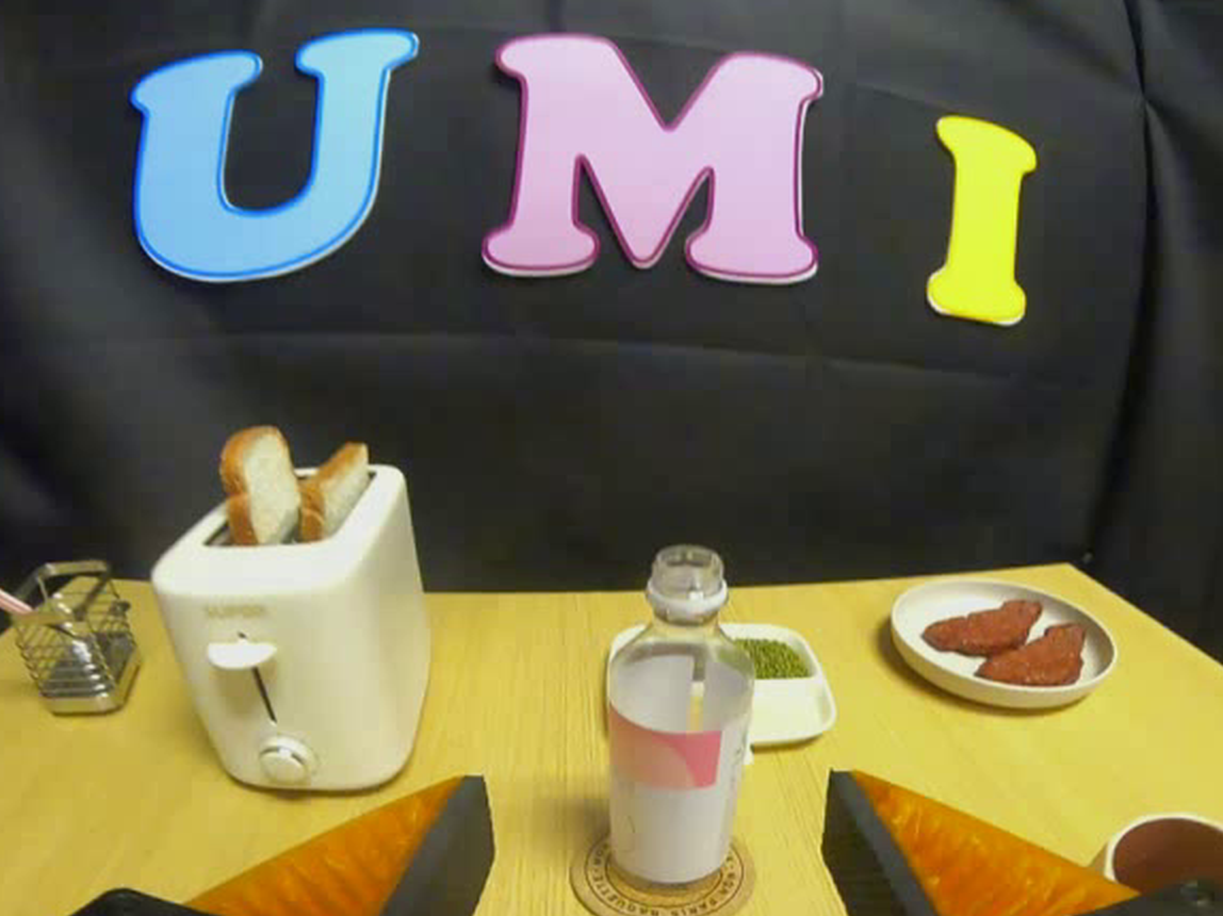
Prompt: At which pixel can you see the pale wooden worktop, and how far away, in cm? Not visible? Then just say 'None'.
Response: (1207,753), 36.0 cm

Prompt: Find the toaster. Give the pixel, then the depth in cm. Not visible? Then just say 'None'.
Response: (295,635), 29.7 cm

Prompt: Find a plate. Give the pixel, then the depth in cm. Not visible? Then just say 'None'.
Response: (932,659), 47.4 cm

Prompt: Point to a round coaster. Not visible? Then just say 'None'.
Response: (663,904)

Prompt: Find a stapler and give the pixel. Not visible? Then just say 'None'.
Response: None

